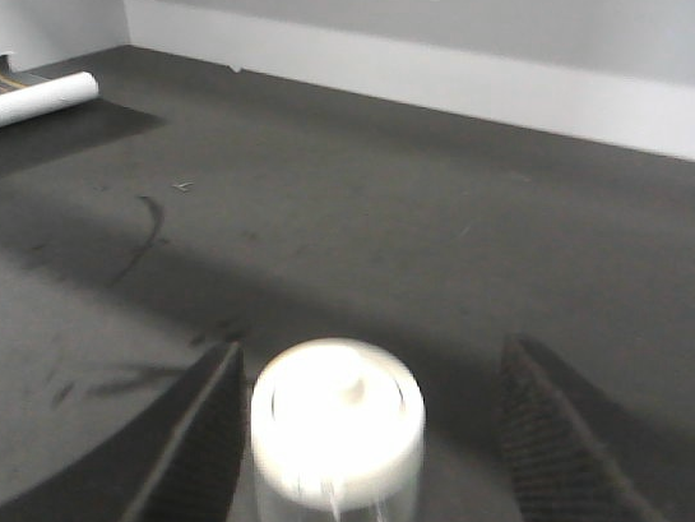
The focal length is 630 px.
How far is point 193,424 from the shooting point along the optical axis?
0.295ft

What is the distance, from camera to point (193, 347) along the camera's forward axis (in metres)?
0.451

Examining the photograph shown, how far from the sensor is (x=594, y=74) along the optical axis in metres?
0.756

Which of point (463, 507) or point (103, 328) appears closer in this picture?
point (463, 507)

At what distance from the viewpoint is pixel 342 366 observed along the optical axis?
0.288 m

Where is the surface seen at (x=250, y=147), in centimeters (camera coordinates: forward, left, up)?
(75.3, 11.6, 13.6)

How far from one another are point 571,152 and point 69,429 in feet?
2.029

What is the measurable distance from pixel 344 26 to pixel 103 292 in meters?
0.569

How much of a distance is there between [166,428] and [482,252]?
0.499 m

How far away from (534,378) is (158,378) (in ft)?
1.195

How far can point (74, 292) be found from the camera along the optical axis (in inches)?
19.83

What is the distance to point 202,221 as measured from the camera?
23.68 inches

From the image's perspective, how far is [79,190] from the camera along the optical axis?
65.0 cm

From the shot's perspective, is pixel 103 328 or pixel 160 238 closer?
pixel 103 328

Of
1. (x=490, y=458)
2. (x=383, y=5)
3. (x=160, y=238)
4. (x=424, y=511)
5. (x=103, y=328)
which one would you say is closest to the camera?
(x=424, y=511)

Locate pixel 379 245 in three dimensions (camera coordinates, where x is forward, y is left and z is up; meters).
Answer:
(0.570, -0.029, 0.014)

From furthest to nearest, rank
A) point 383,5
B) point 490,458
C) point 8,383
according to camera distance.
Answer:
point 383,5 → point 8,383 → point 490,458

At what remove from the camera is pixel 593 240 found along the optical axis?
0.584 metres

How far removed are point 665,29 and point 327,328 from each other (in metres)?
0.534

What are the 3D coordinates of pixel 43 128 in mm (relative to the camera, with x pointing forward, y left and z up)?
(791, 375, 165)

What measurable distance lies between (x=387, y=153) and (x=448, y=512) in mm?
478

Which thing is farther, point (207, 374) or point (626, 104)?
point (626, 104)

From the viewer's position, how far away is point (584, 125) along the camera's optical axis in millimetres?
793
